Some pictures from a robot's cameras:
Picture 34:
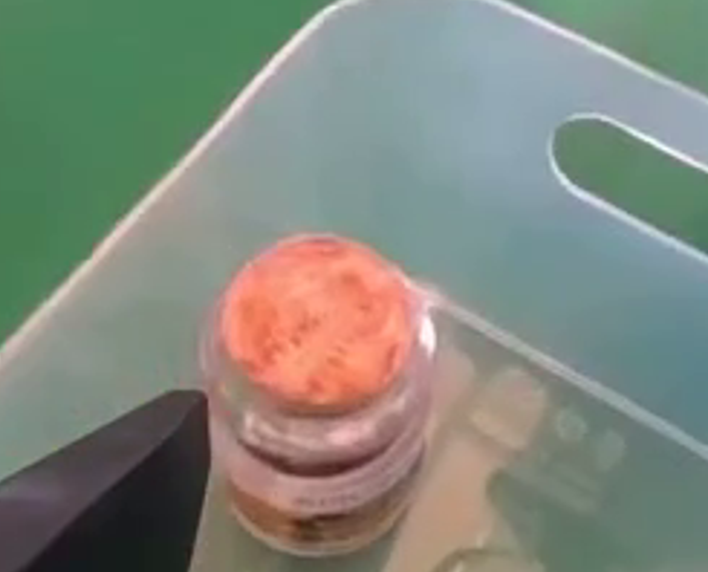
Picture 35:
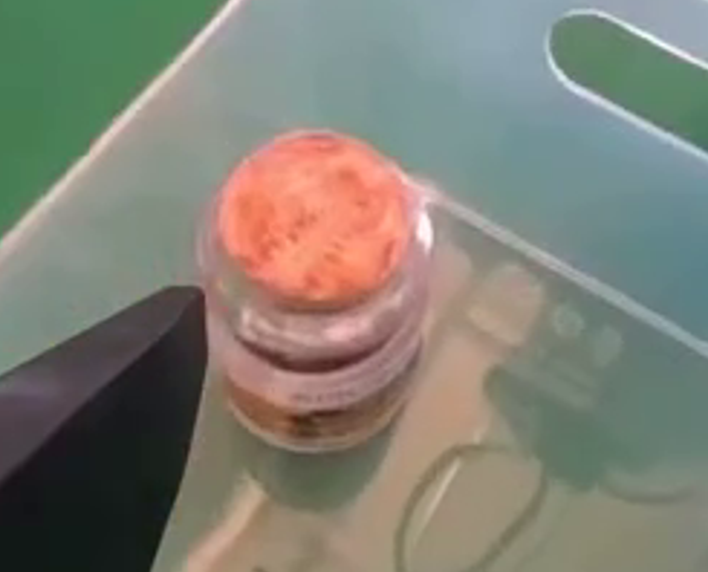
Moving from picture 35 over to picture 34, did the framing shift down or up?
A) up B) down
A
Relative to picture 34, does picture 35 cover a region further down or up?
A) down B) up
A
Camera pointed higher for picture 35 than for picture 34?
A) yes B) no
B
